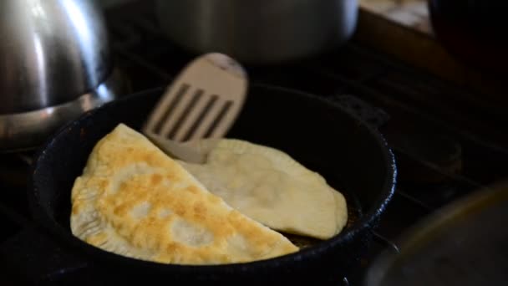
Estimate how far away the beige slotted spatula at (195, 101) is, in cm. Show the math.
Edge pixels: (232, 58), (168, 153)
True span ≈ 10.1 cm
Apparent span = √((232 − 168)² + (153 − 58)²) = 115 px
Focal length ≈ 1140 px
Depth = focal length × true span / apparent span = 1140 × 10.1 / 115 = 100.1 cm
